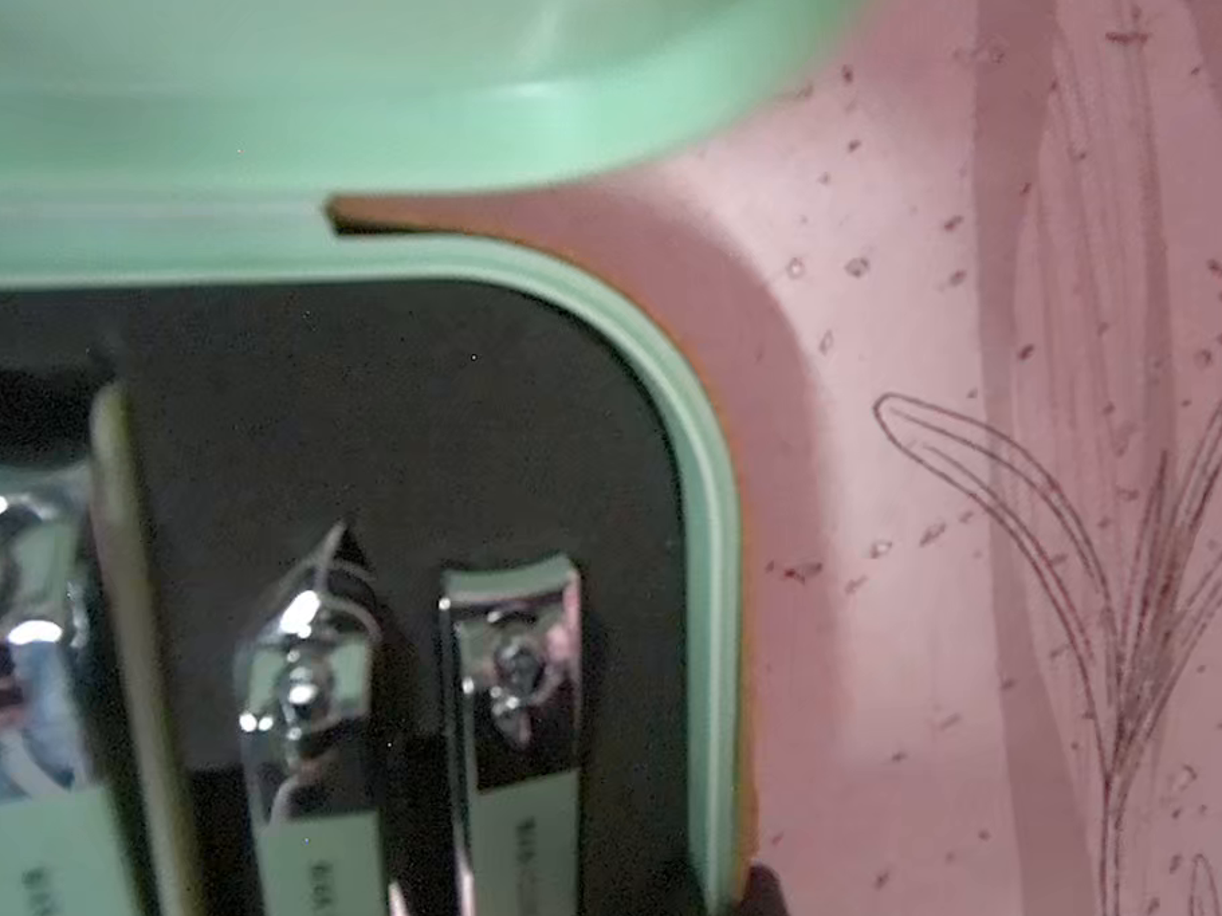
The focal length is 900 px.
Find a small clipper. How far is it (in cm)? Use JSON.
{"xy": [510, 610], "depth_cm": 8.5}
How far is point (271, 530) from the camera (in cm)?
7.9
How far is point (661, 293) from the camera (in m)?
0.096
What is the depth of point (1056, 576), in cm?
11.7
